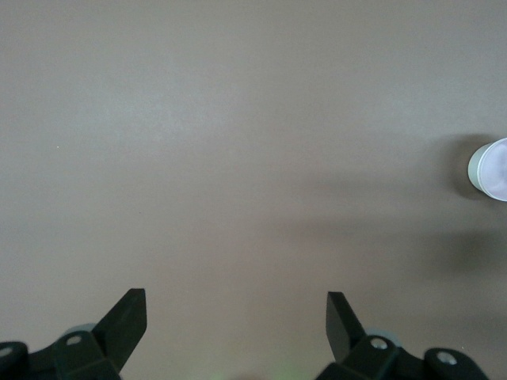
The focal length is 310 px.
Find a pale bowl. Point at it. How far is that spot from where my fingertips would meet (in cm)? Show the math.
Where the fingertips would meet: at (236, 309), depth ≈ 16.4 cm
Pale bowl: at (489, 169), depth ≈ 55.6 cm
Forward = object depth - fingertip depth = 55.6 - 16.4 = 39.2 cm
Right of the fingertips ≈ 43.8 cm
Down from the fingertips ≈ -10.5 cm
Straight-line distance = sqrt(forward^2 + right^2 + down^2) = sqrt(39.2^2 + 43.8^2 + (-10.5)^2) = 59.7 cm
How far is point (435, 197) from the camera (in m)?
0.619
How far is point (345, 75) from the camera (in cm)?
58.6
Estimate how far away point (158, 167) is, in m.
0.613
